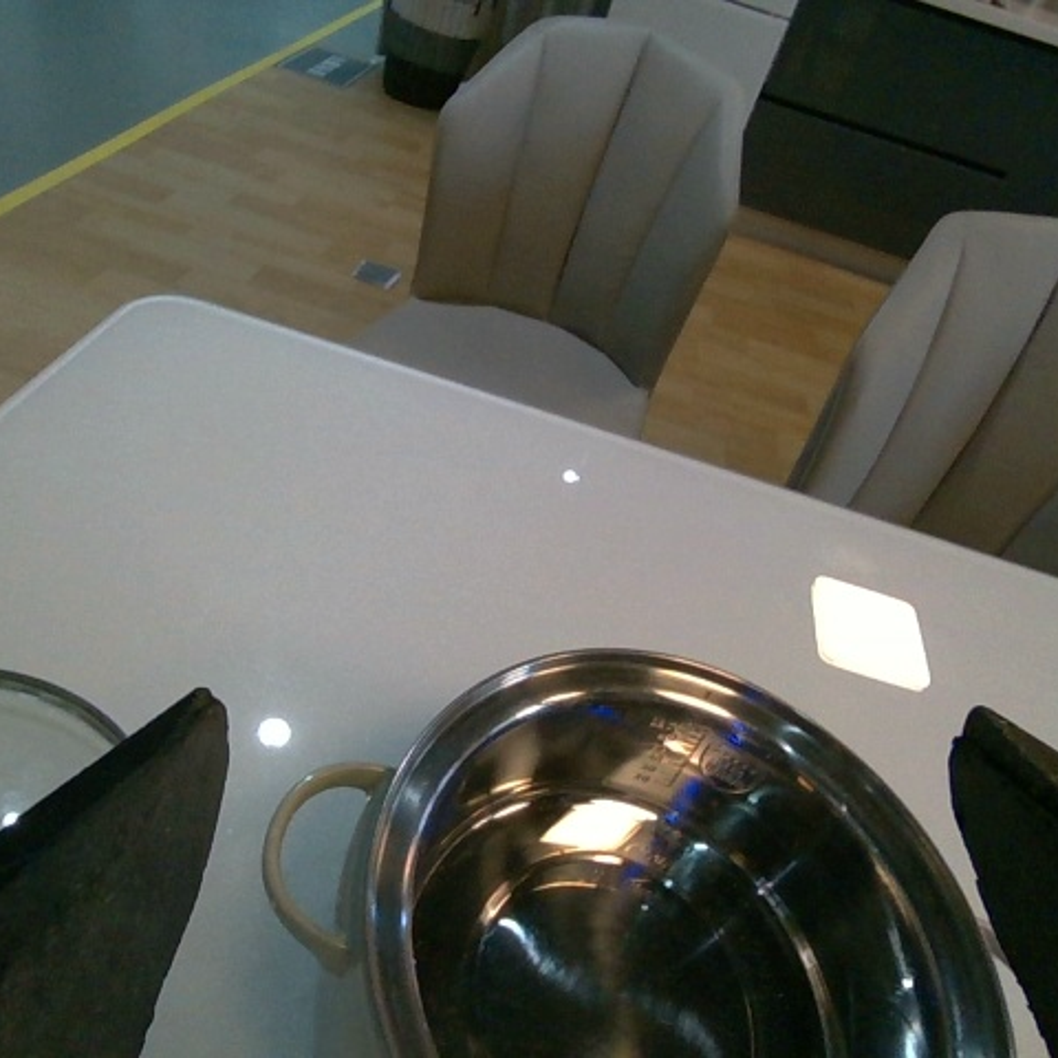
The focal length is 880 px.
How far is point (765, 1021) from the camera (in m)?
0.385
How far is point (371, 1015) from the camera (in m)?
0.278
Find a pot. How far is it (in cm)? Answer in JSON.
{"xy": [622, 858], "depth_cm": 41.6}
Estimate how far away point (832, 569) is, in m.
0.734
